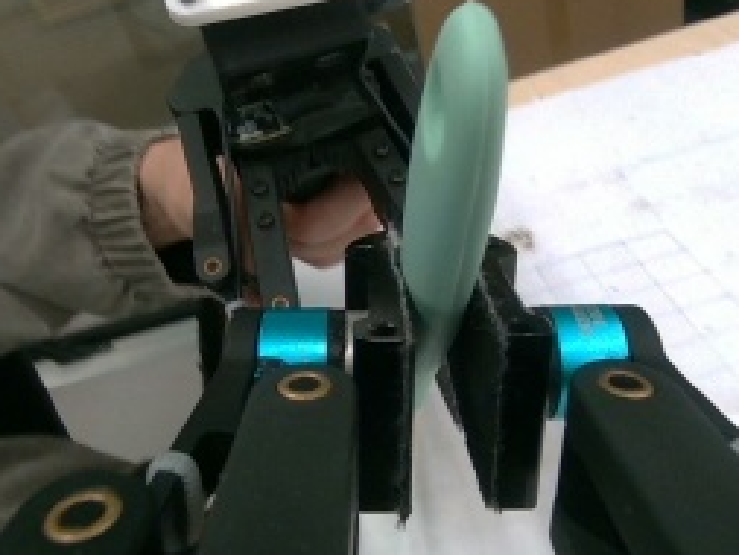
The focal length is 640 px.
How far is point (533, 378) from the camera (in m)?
0.080
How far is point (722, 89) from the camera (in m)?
0.445
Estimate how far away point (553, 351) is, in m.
0.081
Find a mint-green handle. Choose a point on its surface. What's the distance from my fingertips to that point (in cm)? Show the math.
Where the fingertips would meet: at (410, 295), depth ≈ 11.2 cm
Mint-green handle: at (460, 127), depth ≈ 7.7 cm
Forward = object depth - fingertip depth = 7.7 - 11.2 = -3.5 cm
Right of the fingertips ≈ 0.3 cm
Down from the fingertips ≈ -2.2 cm
Total distance = √(forward² + right² + down²) = √((-3.5)² + 0.3² + (-2.2)²) = 4.1 cm
